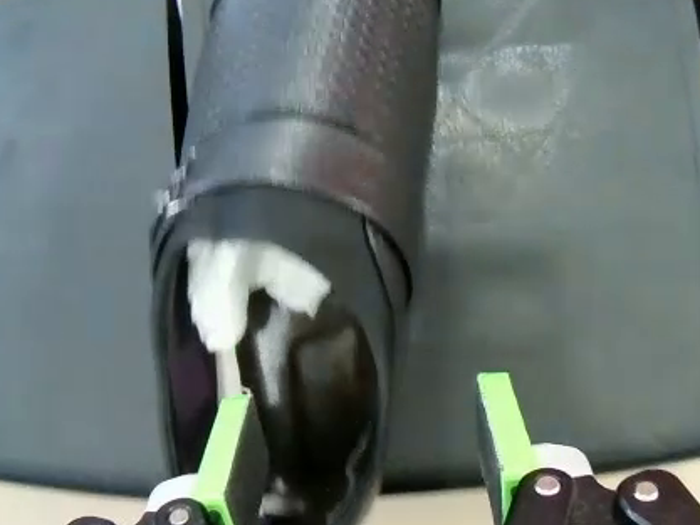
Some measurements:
### Let me know the depth of the spot at (663, 492). No need to be exact.
9 cm

### Are the camera and the spot at (272, 133) separated by more than 10 cm? Answer yes or no.
yes

### Can you tell me whether the spot at (397, 285) or the spot at (12, 279) is closer to the camera?
the spot at (397, 285)

### What's the distance to the spot at (272, 354) from the camera position? No need to be exact.
17 cm

### What's the z-distance of the spot at (521, 403) from the camera? No need to be exact.
24 cm

### Estimate the camera's range to the spot at (432, 118). No need to be exact.
18 cm

